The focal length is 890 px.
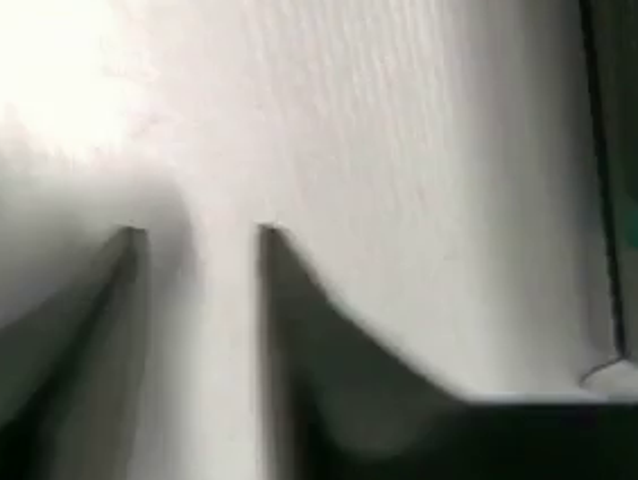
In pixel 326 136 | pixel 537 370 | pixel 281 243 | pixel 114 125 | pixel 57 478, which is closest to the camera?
pixel 57 478

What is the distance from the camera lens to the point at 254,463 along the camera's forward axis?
188 millimetres

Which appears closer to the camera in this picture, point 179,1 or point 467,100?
point 179,1

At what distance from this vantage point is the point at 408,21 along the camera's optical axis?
0.616ft

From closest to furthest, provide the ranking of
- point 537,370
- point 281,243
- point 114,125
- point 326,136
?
point 281,243
point 114,125
point 326,136
point 537,370

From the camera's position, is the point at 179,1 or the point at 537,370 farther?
the point at 537,370

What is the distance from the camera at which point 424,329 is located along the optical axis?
0.202 m

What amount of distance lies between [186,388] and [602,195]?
4.21 inches

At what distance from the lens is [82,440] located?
93 millimetres

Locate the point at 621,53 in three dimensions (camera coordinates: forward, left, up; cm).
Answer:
(19.2, -6.4, 4.0)

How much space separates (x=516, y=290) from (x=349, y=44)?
0.236ft

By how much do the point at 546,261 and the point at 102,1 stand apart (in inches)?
4.70

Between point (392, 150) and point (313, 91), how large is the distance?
0.023 meters

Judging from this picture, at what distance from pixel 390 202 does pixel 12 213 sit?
8.0 centimetres

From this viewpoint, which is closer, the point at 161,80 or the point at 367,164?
the point at 161,80

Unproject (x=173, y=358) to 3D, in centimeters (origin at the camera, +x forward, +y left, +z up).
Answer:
(17.5, 2.9, -2.3)

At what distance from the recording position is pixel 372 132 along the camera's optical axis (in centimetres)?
18.8

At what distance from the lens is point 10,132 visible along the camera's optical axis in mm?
153

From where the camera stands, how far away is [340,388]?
0.085 metres

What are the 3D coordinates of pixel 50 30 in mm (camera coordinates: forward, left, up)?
(153, 48, 38)

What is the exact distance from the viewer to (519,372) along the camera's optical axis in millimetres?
217

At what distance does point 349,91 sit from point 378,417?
116mm

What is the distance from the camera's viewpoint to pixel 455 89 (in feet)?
0.643
